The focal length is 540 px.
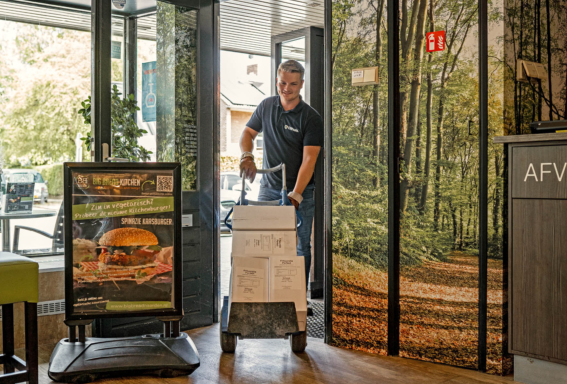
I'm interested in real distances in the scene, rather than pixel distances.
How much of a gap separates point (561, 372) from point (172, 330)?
2.05 m

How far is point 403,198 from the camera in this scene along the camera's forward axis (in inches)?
127

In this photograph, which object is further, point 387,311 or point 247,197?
point 247,197

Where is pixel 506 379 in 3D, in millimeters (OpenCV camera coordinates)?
(1165, 976, 2841)

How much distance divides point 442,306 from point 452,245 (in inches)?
13.8

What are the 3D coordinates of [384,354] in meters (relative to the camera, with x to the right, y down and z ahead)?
(0.61, 0.98, 3.26)

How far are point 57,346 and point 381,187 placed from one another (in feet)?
6.73

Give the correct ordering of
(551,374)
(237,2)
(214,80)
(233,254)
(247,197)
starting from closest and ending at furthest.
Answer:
(551,374), (233,254), (214,80), (237,2), (247,197)

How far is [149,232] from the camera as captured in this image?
2994 millimetres

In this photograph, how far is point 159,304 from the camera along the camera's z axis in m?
2.98

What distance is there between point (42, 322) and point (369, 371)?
204 cm

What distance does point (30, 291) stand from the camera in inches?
93.1

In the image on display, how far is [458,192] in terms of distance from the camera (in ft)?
9.93

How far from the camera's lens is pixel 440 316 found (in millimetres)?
3081

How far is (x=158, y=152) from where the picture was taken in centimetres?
375

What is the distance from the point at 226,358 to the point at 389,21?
221cm

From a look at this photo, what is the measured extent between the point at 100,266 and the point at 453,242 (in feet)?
6.41

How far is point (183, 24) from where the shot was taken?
12.7 feet

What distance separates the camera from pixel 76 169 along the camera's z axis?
2.89 meters

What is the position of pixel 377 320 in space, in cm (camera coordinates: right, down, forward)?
(57, 78, 329)

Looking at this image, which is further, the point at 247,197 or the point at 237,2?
the point at 247,197

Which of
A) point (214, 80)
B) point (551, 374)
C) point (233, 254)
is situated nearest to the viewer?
point (551, 374)

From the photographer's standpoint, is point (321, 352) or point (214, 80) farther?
point (214, 80)
